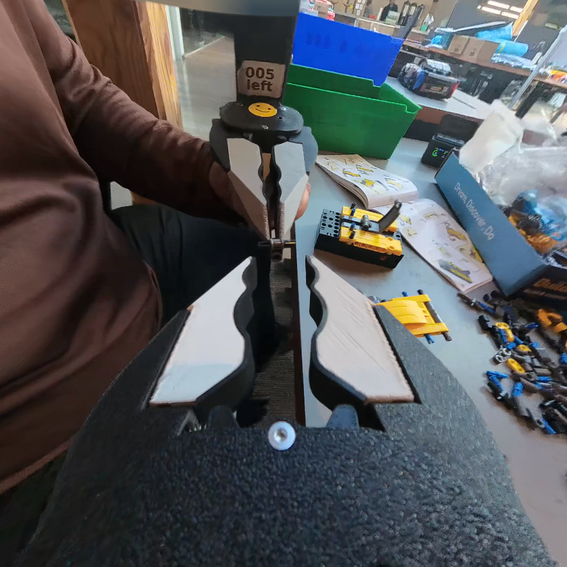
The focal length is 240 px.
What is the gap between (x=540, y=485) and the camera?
0.172 m

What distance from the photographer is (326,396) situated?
2.85 inches

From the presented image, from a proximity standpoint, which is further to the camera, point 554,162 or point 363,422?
point 554,162

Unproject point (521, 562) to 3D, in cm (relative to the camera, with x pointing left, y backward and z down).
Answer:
(-3.9, -3.9, 4.5)

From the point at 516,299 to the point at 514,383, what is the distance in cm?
12.2

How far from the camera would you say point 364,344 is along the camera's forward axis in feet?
0.259

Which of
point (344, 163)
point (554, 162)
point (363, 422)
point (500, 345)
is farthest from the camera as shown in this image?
point (344, 163)

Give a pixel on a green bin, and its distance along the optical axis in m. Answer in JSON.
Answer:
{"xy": [346, 119], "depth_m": 0.467}

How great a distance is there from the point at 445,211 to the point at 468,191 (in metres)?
0.043

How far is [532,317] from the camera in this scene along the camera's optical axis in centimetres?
27.8

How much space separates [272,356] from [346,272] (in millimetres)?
680

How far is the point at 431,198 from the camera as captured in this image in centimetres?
44.9

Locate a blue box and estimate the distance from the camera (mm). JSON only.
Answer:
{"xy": [488, 227], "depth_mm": 343}

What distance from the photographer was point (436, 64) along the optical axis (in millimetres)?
742

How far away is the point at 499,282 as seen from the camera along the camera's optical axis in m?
0.308

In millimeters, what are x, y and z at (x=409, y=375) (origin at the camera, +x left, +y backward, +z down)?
(-37, -69, 27)

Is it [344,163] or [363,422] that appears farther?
[344,163]

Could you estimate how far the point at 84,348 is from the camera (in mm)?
190

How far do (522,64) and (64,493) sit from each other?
12.724 feet
